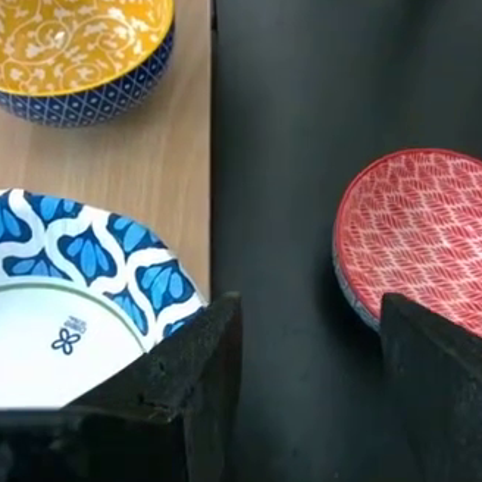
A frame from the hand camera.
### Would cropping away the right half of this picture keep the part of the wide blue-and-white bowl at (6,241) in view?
yes

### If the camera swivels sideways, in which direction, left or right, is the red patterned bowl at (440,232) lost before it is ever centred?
left

